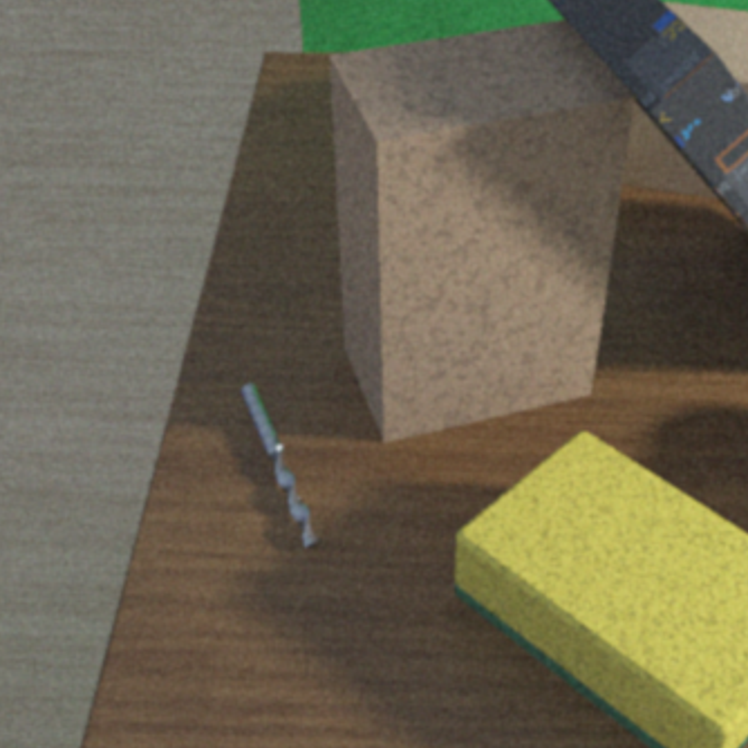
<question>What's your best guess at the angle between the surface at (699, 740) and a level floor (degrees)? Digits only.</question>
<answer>90</answer>
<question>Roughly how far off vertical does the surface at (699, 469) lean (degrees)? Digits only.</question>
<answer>90</answer>
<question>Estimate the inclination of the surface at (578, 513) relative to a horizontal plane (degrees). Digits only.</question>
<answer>0</answer>
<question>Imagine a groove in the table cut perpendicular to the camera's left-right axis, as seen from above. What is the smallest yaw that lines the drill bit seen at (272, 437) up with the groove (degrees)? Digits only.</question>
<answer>19</answer>
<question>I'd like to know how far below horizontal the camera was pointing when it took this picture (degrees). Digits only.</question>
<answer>43</answer>
